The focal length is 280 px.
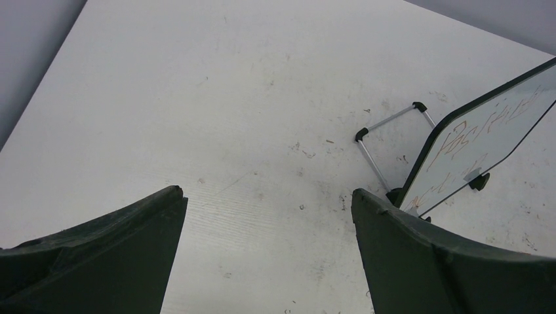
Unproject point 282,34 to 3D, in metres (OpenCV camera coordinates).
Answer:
(0.010, -0.209, 0.468)

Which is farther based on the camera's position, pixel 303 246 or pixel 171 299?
pixel 303 246

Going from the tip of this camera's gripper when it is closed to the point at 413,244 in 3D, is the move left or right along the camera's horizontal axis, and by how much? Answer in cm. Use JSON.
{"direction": "right", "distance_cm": 4.4}

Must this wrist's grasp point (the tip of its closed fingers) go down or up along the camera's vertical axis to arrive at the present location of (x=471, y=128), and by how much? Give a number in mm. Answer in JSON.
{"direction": "up", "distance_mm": 47}

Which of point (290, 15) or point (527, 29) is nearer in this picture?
point (290, 15)

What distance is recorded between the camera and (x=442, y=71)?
52.6cm

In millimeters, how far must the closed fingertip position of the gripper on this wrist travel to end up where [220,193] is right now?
226

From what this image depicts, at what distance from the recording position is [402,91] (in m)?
0.488

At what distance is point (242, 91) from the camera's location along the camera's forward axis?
41.8 cm

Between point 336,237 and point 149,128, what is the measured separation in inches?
11.26

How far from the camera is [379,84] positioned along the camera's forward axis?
481mm

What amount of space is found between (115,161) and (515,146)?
0.576m

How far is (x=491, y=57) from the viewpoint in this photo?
57.1 centimetres

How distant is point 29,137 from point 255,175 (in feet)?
0.903

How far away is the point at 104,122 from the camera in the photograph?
36.0 cm

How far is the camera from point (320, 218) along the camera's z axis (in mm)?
383

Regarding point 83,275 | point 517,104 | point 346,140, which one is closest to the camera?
point 83,275

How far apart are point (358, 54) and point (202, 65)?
268 millimetres

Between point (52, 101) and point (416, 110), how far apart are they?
53.7cm

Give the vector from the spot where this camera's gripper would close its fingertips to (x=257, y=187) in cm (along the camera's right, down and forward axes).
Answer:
(-2.0, 1.9, 22.8)

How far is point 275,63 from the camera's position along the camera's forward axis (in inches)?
17.58

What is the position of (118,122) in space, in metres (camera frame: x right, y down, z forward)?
(-0.204, -0.050, 0.364)

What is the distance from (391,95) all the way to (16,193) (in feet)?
1.756

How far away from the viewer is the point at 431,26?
1.836 ft

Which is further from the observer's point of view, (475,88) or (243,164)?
(475,88)

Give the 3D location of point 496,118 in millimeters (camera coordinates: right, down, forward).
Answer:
(223, -42, 283)

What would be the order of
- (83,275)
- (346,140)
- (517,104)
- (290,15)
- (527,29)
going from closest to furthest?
(83,275)
(517,104)
(346,140)
(290,15)
(527,29)
